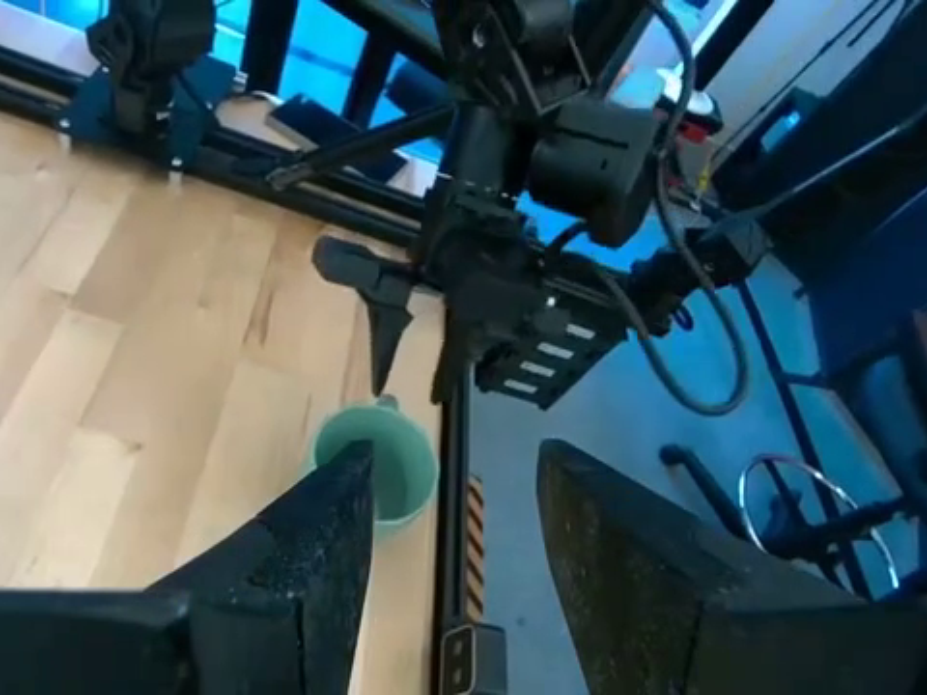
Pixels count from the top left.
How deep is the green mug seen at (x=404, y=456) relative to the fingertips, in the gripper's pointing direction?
0.311 metres from the fingertips.
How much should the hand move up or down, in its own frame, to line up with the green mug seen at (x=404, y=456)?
Go 0.172 metres down.
